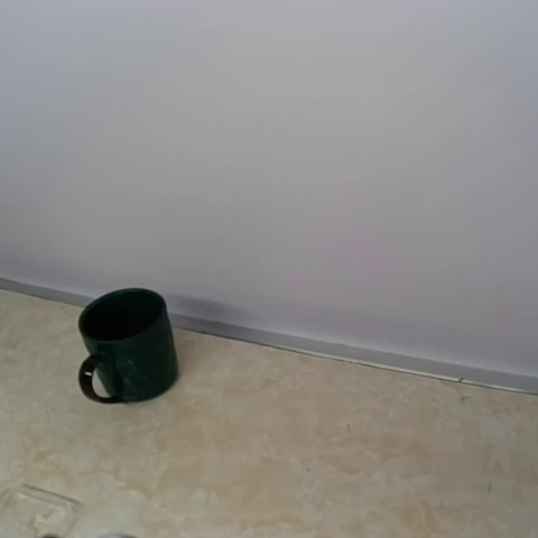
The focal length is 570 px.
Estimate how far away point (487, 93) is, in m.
0.448
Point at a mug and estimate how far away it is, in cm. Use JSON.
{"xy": [129, 345], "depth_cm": 51.3}
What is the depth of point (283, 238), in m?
0.590
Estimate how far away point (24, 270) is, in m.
0.764
